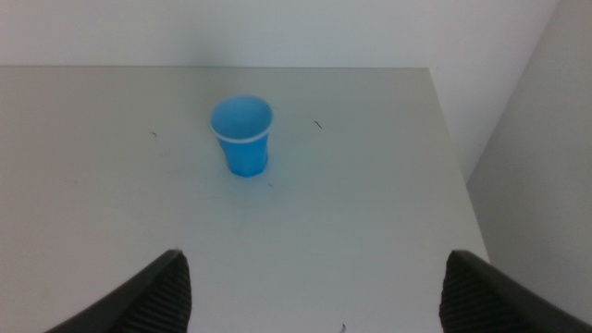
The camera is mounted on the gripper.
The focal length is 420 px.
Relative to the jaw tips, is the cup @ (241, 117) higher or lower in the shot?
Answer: In the shot, the cup @ (241, 117) appears higher than the jaw tips.
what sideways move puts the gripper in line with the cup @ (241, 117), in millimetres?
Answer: Best guess: 67 mm left.
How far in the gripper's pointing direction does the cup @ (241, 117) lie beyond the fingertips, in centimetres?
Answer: Close to 35.9 cm.
